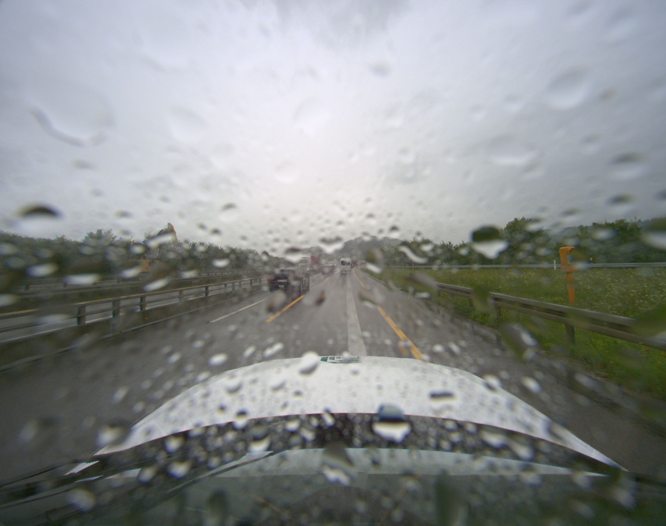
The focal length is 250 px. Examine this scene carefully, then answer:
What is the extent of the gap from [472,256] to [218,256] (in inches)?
2592

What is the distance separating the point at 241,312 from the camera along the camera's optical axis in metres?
8.39

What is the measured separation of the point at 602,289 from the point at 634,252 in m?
23.5

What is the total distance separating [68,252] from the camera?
34.7 metres

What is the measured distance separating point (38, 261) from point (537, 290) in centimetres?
4870

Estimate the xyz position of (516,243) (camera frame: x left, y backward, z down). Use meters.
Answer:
(-25.46, -35.42, -2.48)

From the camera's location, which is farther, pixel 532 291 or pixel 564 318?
pixel 532 291

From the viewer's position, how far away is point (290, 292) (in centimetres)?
1281

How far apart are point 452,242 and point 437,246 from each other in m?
5.46

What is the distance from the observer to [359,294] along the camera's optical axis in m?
12.8

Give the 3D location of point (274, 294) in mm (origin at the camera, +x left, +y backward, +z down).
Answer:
(3273, -12965, 1710)

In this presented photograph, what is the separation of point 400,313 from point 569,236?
34819 mm

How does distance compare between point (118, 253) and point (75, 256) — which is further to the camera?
point (118, 253)

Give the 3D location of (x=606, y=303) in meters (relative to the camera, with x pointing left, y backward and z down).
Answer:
(-7.56, -7.02, 1.18)

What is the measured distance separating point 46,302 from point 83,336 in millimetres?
9615

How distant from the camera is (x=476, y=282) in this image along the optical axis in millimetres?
15570

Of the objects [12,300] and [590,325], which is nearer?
[590,325]

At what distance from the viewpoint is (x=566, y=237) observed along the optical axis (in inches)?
1186

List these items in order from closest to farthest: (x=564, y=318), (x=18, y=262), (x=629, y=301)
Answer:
(x=564, y=318)
(x=629, y=301)
(x=18, y=262)

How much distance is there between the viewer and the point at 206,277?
22.6m

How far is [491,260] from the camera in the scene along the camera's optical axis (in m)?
39.0

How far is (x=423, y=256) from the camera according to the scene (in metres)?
62.0

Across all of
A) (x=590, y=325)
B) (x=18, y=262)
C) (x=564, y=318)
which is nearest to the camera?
(x=590, y=325)
